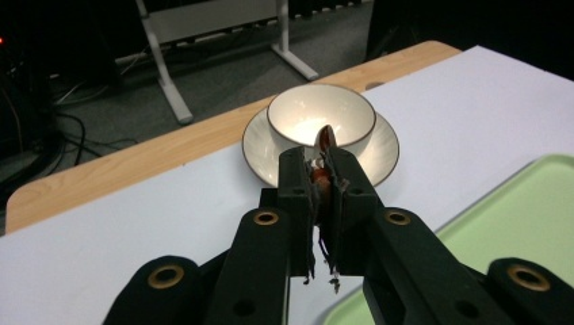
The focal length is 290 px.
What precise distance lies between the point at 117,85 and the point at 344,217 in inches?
66.44

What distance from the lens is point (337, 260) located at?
85 millimetres

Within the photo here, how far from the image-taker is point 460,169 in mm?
350

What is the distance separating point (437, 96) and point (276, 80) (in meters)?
1.319

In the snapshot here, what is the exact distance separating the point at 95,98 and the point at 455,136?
179.8cm

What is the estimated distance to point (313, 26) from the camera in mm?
2191

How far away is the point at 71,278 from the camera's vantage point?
0.873 ft

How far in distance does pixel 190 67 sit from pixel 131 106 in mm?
461

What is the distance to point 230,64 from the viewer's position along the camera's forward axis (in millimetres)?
1834

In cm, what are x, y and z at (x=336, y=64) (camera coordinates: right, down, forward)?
(29.9, -59.8, 178.2)

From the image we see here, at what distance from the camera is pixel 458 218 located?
288mm

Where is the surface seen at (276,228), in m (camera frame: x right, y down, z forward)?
(-0.002, 0.016, 0.070)

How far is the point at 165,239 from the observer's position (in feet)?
0.959

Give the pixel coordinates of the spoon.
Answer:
(325, 138)

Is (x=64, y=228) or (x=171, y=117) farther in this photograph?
(x=171, y=117)

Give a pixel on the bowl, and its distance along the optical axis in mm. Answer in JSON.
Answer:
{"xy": [321, 117], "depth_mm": 357}

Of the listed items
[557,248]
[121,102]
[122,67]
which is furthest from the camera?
[122,67]

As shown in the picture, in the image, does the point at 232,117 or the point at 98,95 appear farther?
the point at 98,95

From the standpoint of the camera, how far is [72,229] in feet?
0.991
